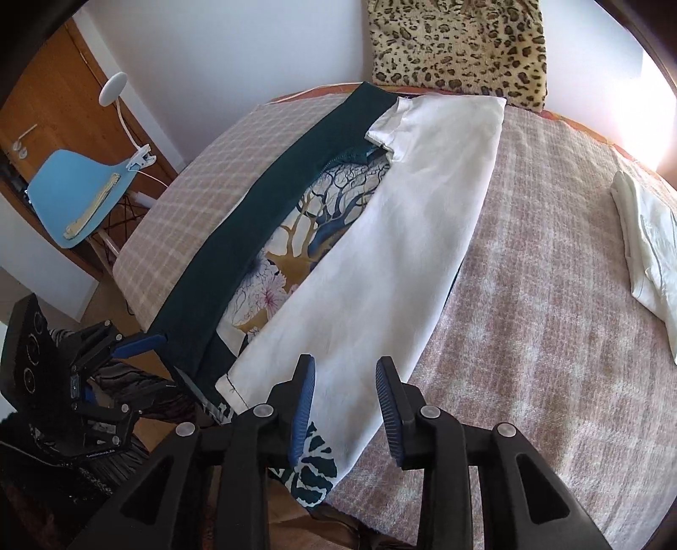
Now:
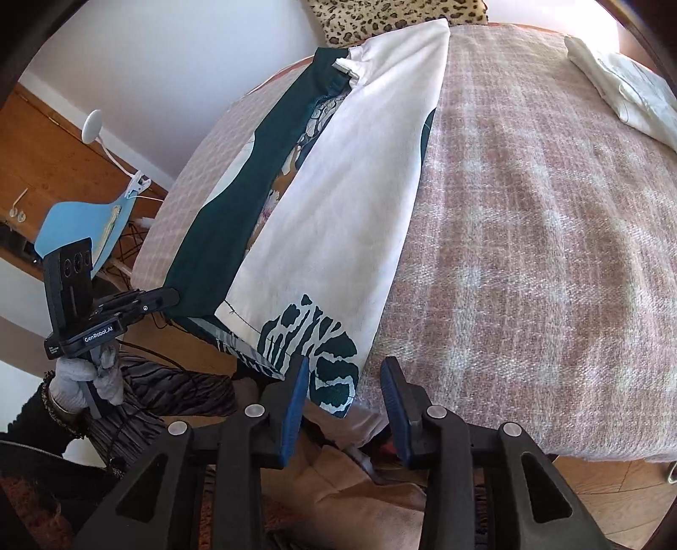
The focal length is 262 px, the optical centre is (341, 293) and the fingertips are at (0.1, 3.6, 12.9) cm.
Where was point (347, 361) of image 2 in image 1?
[326, 479]
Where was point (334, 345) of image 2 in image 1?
[320, 462]
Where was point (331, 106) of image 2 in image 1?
[360, 179]
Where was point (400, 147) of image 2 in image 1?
[425, 285]
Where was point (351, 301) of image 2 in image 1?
[342, 435]
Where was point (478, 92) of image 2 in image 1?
[512, 227]
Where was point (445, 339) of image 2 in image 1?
[399, 481]
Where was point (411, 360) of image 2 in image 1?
[370, 486]
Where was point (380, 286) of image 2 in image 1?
[367, 431]
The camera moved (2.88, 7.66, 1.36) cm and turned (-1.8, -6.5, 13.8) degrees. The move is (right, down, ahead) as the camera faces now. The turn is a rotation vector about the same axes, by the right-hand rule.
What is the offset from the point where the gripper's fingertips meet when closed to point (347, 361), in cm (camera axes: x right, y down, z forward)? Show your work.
Same point in image 1: (326, 479)
Lens distortion: too large to triangulate
Estimated depth: about 12.5 cm
Right of the camera = (x - centre x) * depth / focal length = (347 - 341) * 12.5 / 262 = 0.3 cm
Down from the camera = (y - centre y) * depth / focal length = (361 - 293) * 12.5 / 262 = 3.2 cm
Offset = (right, down, depth) - fingertips = (0.3, 3.2, 12.5) - (0.1, 3.6, 12.9) = (0.2, -0.4, -0.4) cm
Would the fingertips close on that exact spot? yes
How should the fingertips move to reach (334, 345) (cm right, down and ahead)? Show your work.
Same point in image 1: (320, 462)
Lens distortion: too large to triangulate
Estimated depth: about 13.3 cm
Right of the camera = (x - centre x) * depth / focal length = (334 - 341) * 13.3 / 262 = -0.4 cm
Down from the camera = (y - centre y) * depth / focal length = (345 - 293) * 13.3 / 262 = 2.6 cm
Offset = (right, down, depth) - fingertips = (-0.4, 2.6, 13.3) - (0.1, 3.6, 12.9) = (-0.5, -1.0, 0.4) cm
Would the fingertips close on that exact spot? maybe
